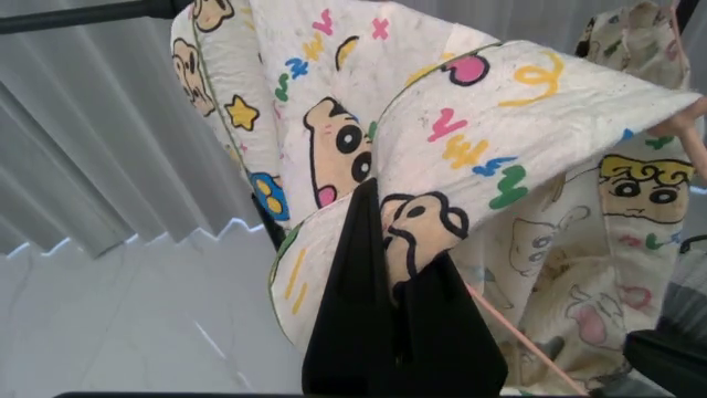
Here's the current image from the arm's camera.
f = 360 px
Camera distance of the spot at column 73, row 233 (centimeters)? approximately 159.1 cm
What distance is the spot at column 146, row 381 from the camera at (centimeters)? approximately 129.1 cm
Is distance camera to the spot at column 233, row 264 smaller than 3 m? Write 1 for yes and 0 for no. 1
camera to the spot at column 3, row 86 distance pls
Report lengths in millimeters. approximately 1140 mm
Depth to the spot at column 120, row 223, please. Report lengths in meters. approximately 1.663 m
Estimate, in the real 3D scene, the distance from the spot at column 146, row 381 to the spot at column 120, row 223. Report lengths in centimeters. approximately 74.5 cm
